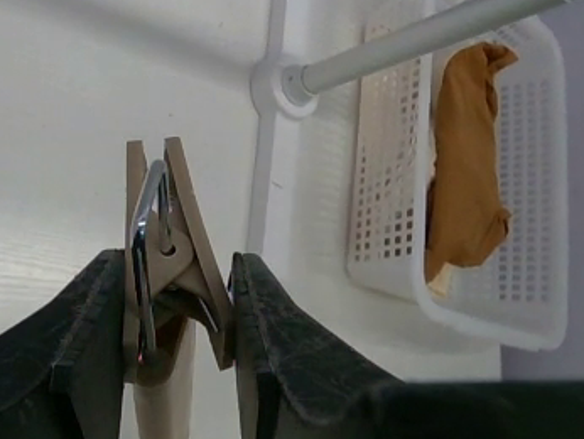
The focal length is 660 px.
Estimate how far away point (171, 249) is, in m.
0.143
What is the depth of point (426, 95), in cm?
54.7
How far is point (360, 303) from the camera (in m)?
0.618
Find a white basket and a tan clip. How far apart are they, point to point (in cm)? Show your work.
White basket: at (508, 301), depth ≈ 69.2 cm
Tan clip: at (181, 284), depth ≈ 13.9 cm
Gap across the image ≈ 33.7 cm
Depth gap = 69.2 − 13.9 = 55.3 cm
Total distance = √(gap across the image² + depth gap²) = √(33.7² + 55.3²) = 64.8 cm
